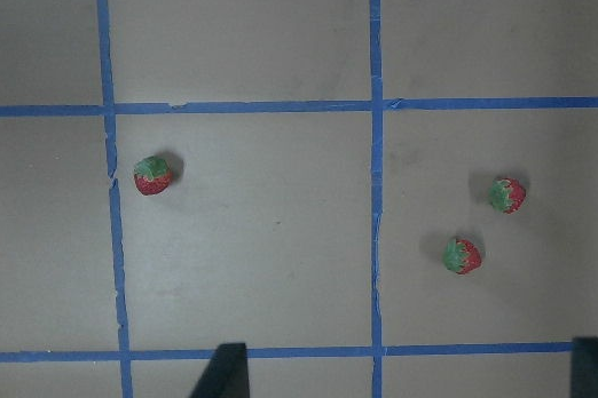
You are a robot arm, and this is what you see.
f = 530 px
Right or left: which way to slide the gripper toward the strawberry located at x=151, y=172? left
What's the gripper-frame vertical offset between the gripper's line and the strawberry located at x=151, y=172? up: 1.7 centimetres
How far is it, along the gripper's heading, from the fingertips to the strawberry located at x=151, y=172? approx. 30.4 centimetres
